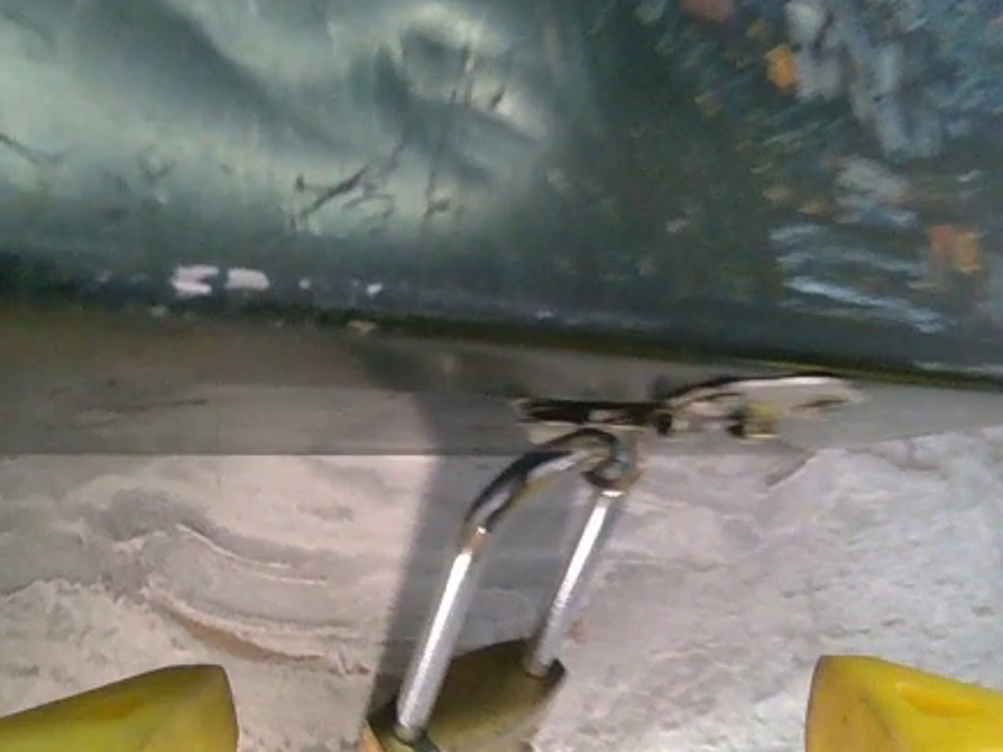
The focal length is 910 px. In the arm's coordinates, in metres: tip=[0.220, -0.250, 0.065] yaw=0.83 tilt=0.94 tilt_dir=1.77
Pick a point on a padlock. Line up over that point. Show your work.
Padlock: at (463, 716)
Spot straight below the gripper: (396, 696)
Offset right in the image ≈ 0.011 m
Offset up in the image ≈ -0.003 m
Image right, in the arm's axes = (cos(yaw), sin(yaw)) = (cos(0.83), sin(0.83)) = (0.675, 0.738)
Image up, in the arm's axes = (-sin(yaw), cos(yaw)) = (-0.738, 0.675)
Move = offset right × image right + offset up × image up = 0.011 × (0.675, 0.738) + (-0.003) × (-0.738, 0.675) = (0.010, 0.006) m
Target = tip + move = (0.220, -0.250) + (0.010, 0.006) = (0.230, -0.244) m
Length of the move = √(0.010² + 0.006²) = 0.012 m
Lined up to begin with (within 0.02 m)? 0.012 < 0.02, so yes
